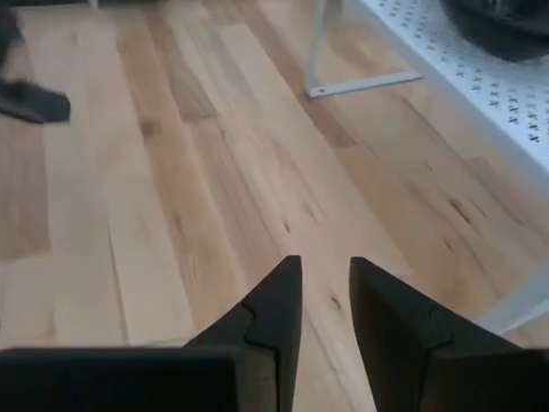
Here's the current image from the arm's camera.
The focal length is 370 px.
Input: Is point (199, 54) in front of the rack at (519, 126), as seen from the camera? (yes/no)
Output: no
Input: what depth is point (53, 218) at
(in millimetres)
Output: 311 mm
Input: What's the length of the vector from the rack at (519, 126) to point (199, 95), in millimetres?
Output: 322 mm
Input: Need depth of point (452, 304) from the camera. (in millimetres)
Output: 284 mm
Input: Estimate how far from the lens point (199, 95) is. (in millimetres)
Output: 424 mm
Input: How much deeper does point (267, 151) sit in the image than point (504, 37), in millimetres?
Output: 145 mm
